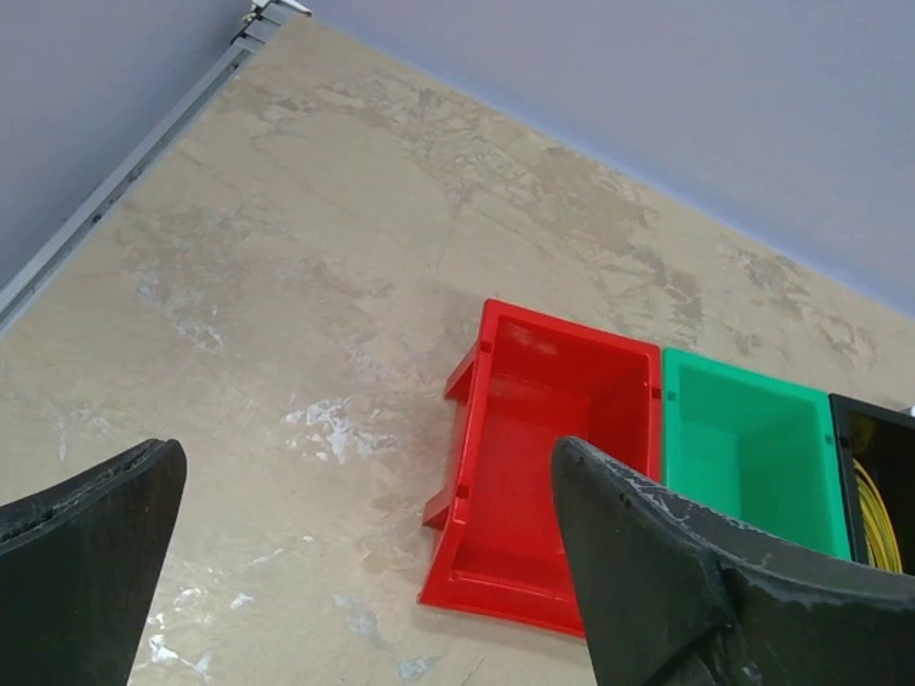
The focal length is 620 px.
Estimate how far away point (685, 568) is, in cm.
8.1
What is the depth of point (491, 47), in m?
0.535
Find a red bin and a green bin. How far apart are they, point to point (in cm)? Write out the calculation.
Red bin: at (554, 379), depth ~ 43.3 cm
Green bin: at (751, 458), depth ~ 44.3 cm
Offset in the image plane ~ 15.8 cm
Depth offset = 44.3 - 43.3 = 1.0 cm
Distance = sqrt(offset in the image plane**2 + depth offset**2) = sqrt(15.8**2 + 1.0**2) = 15.8 cm
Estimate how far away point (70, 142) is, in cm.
44.2
